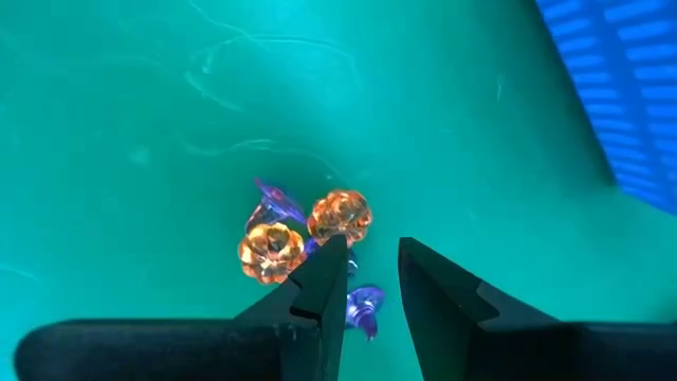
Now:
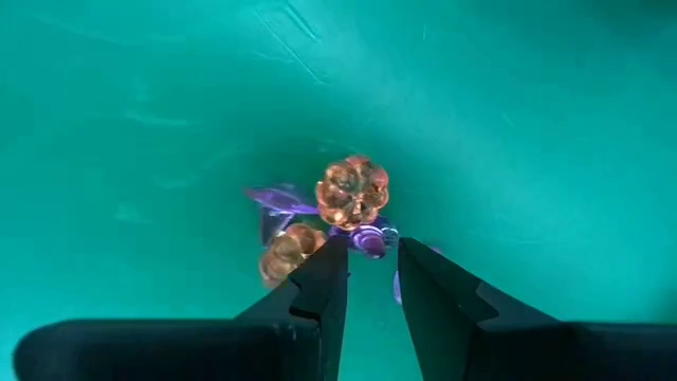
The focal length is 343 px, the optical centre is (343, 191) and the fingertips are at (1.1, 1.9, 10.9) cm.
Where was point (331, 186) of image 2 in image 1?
[327, 208]
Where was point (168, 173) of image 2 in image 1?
[197, 140]
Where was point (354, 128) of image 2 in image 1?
[357, 171]
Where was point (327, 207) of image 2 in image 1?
[317, 222]
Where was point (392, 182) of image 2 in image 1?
[374, 221]
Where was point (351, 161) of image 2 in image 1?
[349, 195]
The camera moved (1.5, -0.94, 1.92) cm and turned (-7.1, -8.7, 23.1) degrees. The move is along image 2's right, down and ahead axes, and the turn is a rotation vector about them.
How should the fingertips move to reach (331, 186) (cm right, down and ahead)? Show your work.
Same point in image 1: (327, 208)
Lens distortion: small
Corrected for the turn = (327, 208) rotated by (7.1, 8.7, -23.1) degrees = (377, 161)
Shift in x = 377 - 331 = 46 px
Pixels from centre = 377 - 343 = 34 px
Depth = (focal length × move right - pixels from centre × move ahead) / shift = (343 × 1.5 - 34 × 1.92) / 46 = (514.5 - 65.28) / 46 = 449.22 / 46 = 9.8 cm
Right of the camera = (x - centre x) × depth / focal length = (331 - 343) × 9.8 / 343 = -0.3 cm
Down from the camera = (y - centre y) × depth / focal length = (186 - 191) × 9.8 / 343 = -0.1 cm
From the fingertips = (right, down, depth) - fingertips = (-0.3, -0.1, 9.8) - (1.1, 1.9, 10.9) = (-1.4, -2.0, -1.1) cm
Between the fingers? no
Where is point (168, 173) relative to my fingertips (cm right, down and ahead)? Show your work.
Same point in image 1: (197, 140)
Lens distortion: small
Corrected for the turn = (197, 140) rotated by (7.1, 8.7, -23.1) degrees = (236, 150)
Shift in x = 236 - 168 = 68 px
Pixels from centre = 236 - 343 = -107 px
Depth = (focal length × move right - pixels from centre × move ahead) / shift = (343 × 1.5 - (-107) × 1.92) / 68 = (514.5 - (-205.44)) / 68 = 719.94 / 68 = 10.6 cm
Right of the camera = (x - centre x) × depth / focal length = (168 - 343) × 10.6 / 343 = -5.4 cm
Down from the camera = (y - centre y) × depth / focal length = (173 - 191) × 10.6 / 343 = -0.6 cm
From the fingertips = (right, down, depth) - fingertips = (-5.4, -0.6, 10.6) - (1.1, 1.9, 10.9) = (-6.5, -2.5, -0.3) cm
Between the fingers? no
